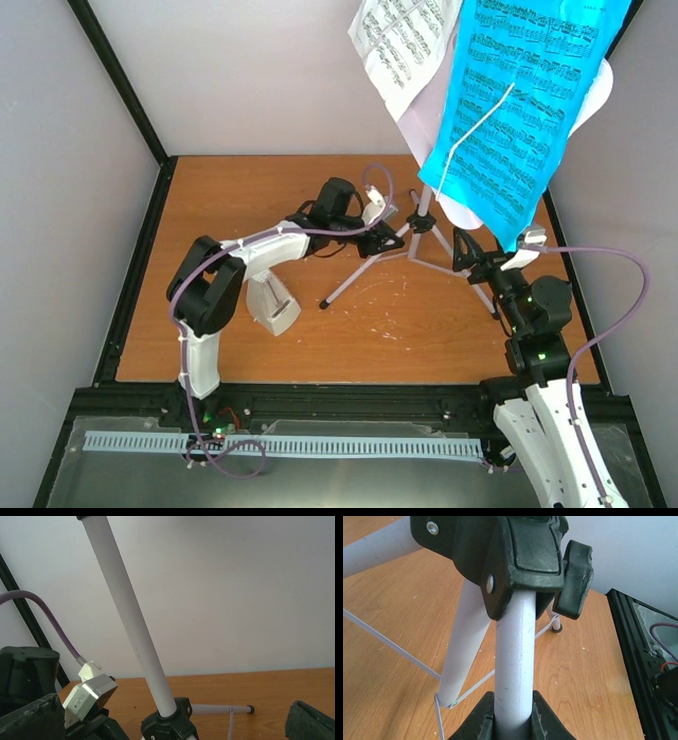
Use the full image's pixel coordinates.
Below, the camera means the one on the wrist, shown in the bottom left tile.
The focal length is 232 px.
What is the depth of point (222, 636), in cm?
64.3
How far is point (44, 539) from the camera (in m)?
0.71
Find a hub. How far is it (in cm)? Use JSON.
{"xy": [167, 726], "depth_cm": 22.5}
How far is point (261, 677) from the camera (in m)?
0.61
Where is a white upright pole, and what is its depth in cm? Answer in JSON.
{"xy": [129, 616], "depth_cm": 20.2}
